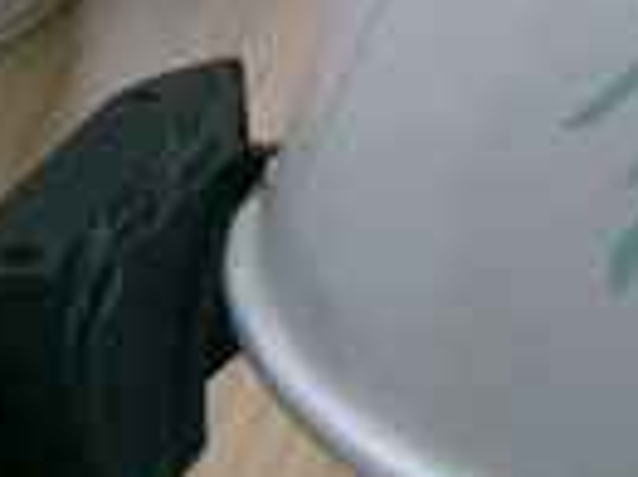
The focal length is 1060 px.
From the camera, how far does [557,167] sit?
0.212ft

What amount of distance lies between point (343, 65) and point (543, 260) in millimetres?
21

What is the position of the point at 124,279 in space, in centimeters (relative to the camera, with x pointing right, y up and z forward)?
(-1.3, -0.3, 7.6)

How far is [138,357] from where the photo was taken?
0.081m

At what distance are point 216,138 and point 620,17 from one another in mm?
42

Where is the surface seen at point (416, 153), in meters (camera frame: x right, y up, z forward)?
(0.007, 0.006, 0.071)

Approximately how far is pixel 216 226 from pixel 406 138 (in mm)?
25

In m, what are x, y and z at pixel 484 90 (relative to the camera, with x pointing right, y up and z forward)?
(0.011, 0.009, 0.066)

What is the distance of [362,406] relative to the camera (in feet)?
0.255

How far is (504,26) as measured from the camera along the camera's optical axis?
6.4 cm

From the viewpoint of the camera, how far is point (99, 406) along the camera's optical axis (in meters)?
0.076

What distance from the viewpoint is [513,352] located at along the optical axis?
0.069 meters

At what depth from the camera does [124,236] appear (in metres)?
0.078

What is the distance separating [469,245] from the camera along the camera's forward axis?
0.069m

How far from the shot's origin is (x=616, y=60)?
0.200 feet
